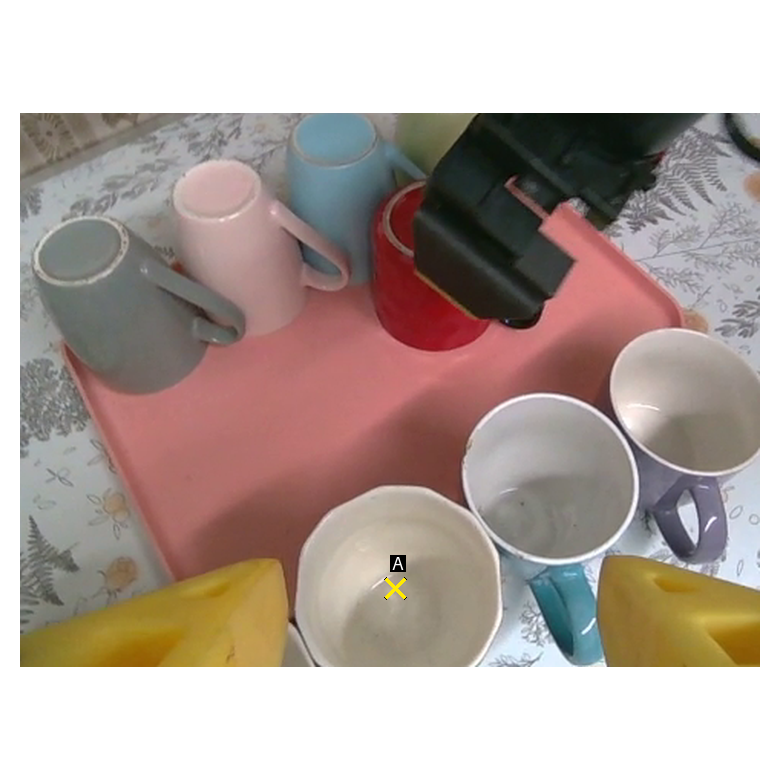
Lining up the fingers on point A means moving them 2 centimeters to the left and 19 centimeters down.
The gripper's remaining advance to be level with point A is 18 centimeters.
